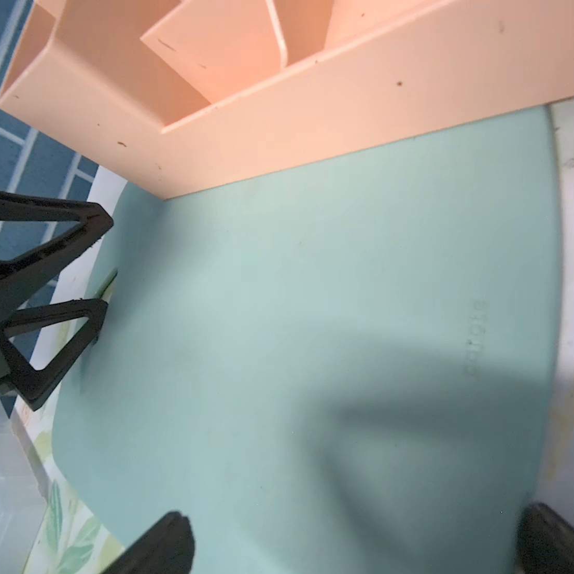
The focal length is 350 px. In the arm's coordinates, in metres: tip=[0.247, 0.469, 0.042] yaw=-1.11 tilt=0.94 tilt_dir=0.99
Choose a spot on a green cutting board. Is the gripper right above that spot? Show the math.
Green cutting board: at (307, 392)
Where the gripper would land: (378, 502)
Error right in the picture: about -0.029 m
Error up in the picture: about 0.033 m
Picture right, in the arm's axes = (cos(yaw), sin(yaw)) = (cos(-1.11), sin(-1.11)) = (0.445, -0.896)
Picture up, in the arm's axes = (-sin(yaw), cos(yaw)) = (0.896, 0.445)
Move = error right * picture right + error up * picture up = -0.029 * (0.445, -0.896) + 0.033 * (0.896, 0.445) = (0.017, 0.041) m
New position = tip + move = (0.247, 0.469) + (0.017, 0.041) = (0.264, 0.510) m
Distance to move = sqrt(0.017^2 + 0.041^2) = 0.044 m
Lined up (within 0.02 m)? 0.044 >= 0.02, so no
